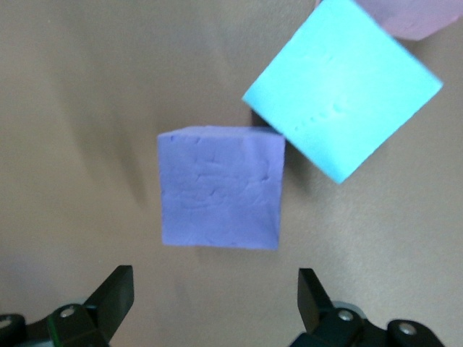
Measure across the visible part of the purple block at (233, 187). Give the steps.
Real size ~ 6.1 cm
Endpoints: (159, 184), (281, 189)
Apparent size = sqrt((281 - 159)**2 + (189 - 184)**2) = 122 px
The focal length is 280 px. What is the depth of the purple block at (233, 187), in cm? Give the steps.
Distance from the camera = focal length * real size / apparent size = 280 * 6.1 / 122 = 14.0 cm
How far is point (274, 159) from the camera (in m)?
0.132
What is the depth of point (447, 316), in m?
0.199
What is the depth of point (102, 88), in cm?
19.6
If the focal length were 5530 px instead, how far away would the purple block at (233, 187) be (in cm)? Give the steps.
Distance from the camera = focal length * real size / apparent size = 5530 * 6.1 / 122 = 276.5 cm
